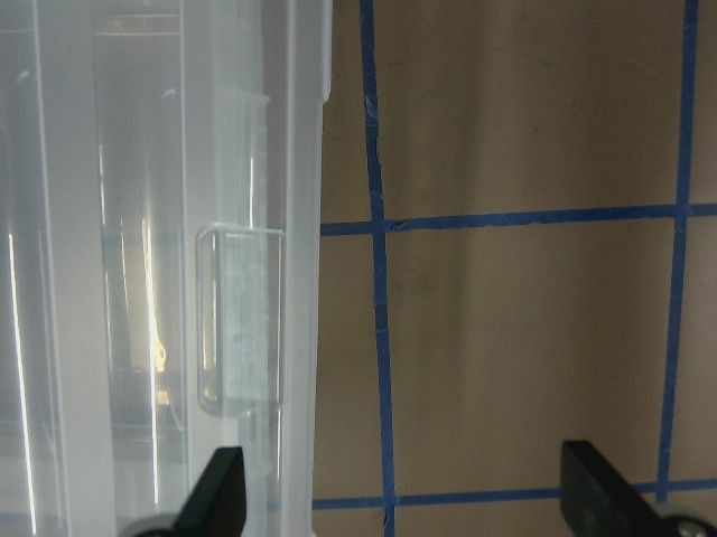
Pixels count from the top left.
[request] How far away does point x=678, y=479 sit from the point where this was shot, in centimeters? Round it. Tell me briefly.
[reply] The camera is 43 cm from point x=678, y=479.
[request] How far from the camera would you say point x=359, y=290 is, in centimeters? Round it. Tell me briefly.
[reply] Depth: 40 cm.
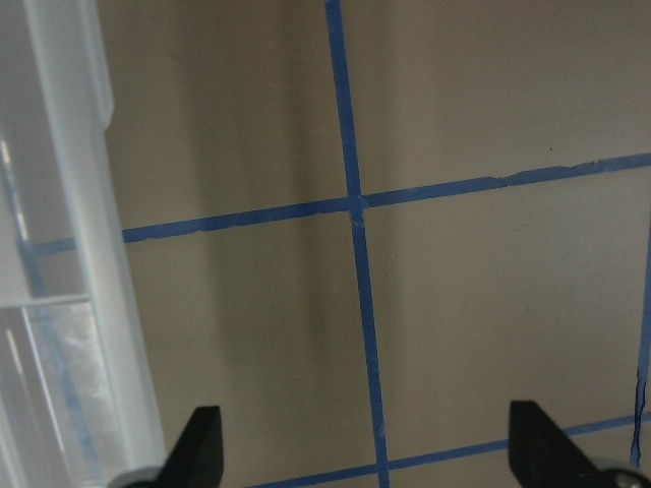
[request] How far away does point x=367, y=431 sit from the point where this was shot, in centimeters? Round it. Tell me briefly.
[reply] The camera is 41 cm from point x=367, y=431.
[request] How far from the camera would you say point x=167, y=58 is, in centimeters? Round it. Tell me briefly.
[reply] Depth: 31 cm.
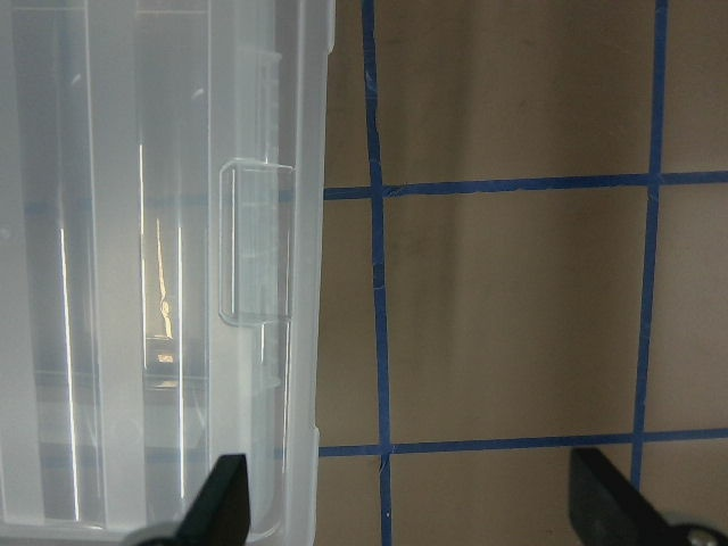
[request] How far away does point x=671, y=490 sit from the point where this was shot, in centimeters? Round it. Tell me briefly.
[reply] The camera is 51 cm from point x=671, y=490.
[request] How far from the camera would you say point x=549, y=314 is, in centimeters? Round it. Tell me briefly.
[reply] Depth: 48 cm.
